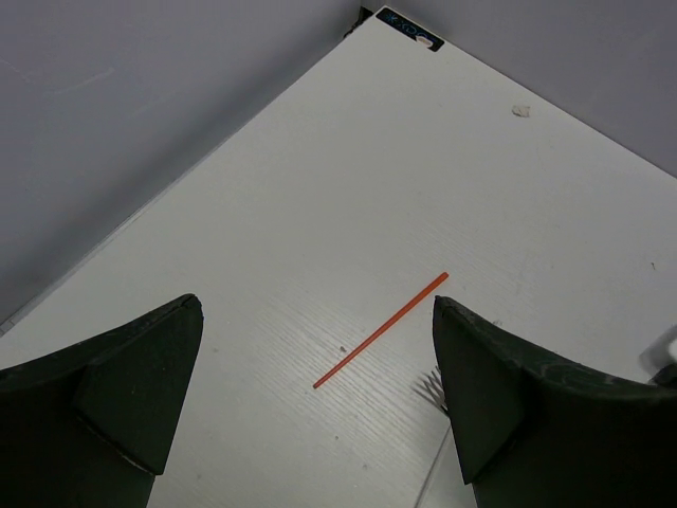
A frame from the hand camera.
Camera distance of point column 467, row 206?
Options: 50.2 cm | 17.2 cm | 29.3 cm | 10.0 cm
50.2 cm
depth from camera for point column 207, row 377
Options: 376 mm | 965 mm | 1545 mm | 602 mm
376 mm
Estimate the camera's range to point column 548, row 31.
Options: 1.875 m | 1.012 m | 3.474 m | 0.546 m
0.546 m
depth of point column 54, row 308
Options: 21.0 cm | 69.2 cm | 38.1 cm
38.1 cm
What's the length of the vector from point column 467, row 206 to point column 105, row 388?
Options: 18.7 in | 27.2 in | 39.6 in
18.7 in
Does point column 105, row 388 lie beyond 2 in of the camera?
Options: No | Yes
Yes
